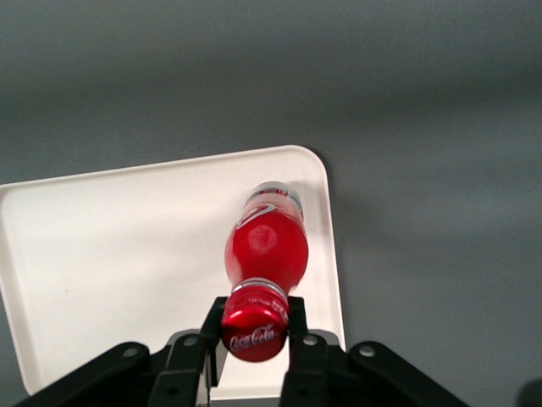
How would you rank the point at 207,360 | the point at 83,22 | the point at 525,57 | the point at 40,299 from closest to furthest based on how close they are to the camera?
1. the point at 207,360
2. the point at 525,57
3. the point at 83,22
4. the point at 40,299

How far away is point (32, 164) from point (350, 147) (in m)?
0.339

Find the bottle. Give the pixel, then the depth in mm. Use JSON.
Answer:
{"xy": [264, 246], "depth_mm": 161}

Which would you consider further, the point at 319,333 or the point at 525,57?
the point at 525,57

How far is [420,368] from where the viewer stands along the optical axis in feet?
1.130

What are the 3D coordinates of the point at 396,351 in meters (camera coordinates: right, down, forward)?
(0.130, 0.157, 0.344)

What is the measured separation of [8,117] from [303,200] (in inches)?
12.86

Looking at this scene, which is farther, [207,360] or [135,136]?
[135,136]

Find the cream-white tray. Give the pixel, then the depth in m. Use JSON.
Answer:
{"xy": [111, 254], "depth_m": 0.357}

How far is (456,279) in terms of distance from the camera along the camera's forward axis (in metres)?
0.328

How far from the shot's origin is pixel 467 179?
31.4cm

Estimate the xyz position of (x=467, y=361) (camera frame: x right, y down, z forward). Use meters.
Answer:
(0.202, 0.165, 0.338)

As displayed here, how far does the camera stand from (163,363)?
0.102m

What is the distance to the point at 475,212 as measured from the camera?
317 millimetres

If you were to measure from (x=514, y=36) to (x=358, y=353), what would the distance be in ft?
1.102

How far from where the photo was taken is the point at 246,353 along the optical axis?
12.3cm

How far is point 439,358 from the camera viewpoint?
341 mm

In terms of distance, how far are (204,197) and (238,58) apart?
142 millimetres

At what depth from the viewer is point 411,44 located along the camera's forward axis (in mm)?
302
